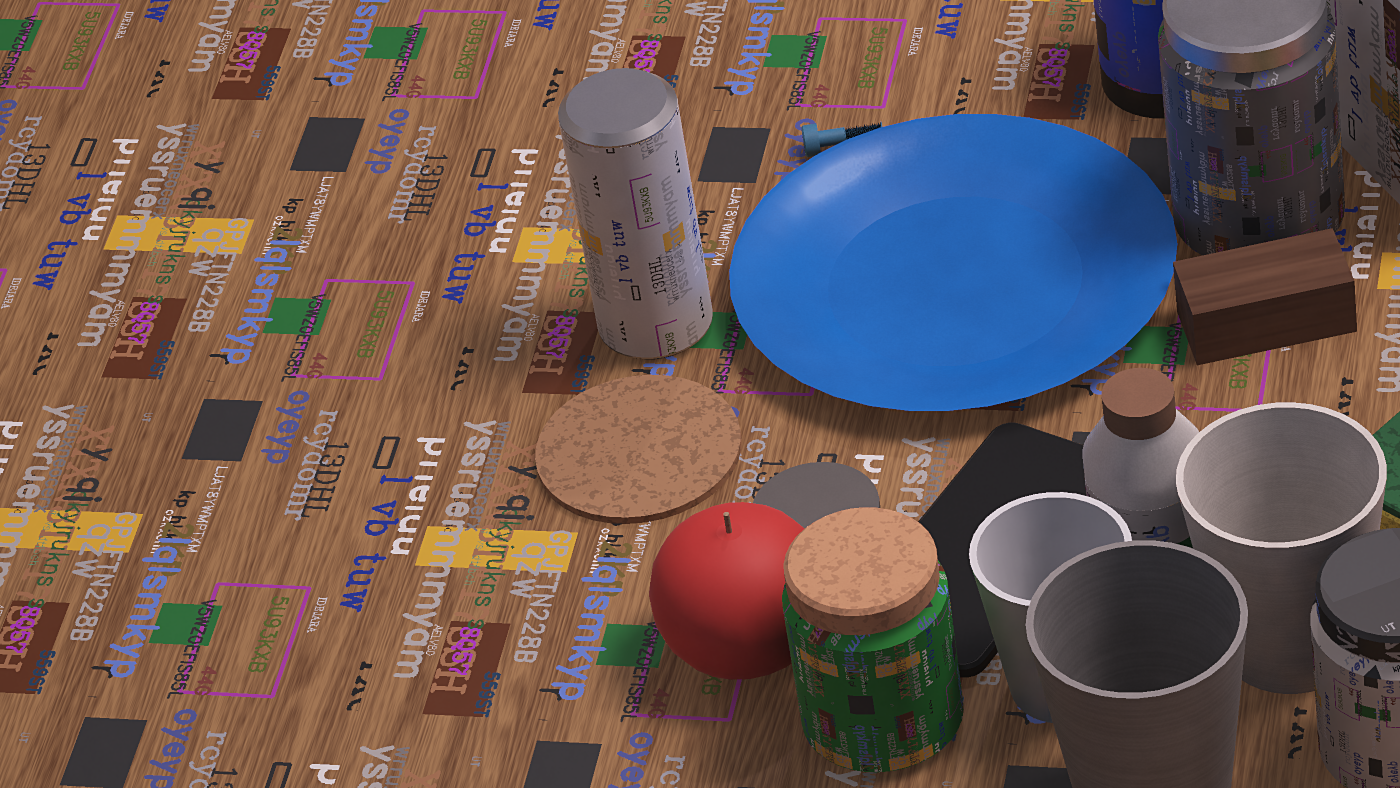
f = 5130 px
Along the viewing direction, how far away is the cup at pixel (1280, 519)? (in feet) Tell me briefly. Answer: Roughly 7.0 ft.
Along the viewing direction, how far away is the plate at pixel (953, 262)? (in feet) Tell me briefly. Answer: Roughly 7.7 ft.
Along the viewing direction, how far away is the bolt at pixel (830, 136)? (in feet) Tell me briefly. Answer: Roughly 7.9 ft.
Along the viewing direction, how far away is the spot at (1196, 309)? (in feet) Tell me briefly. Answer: Roughly 7.4 ft.
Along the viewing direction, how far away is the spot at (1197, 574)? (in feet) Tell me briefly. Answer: Roughly 6.7 ft.
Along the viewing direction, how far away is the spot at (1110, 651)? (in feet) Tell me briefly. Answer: Roughly 6.8 ft.
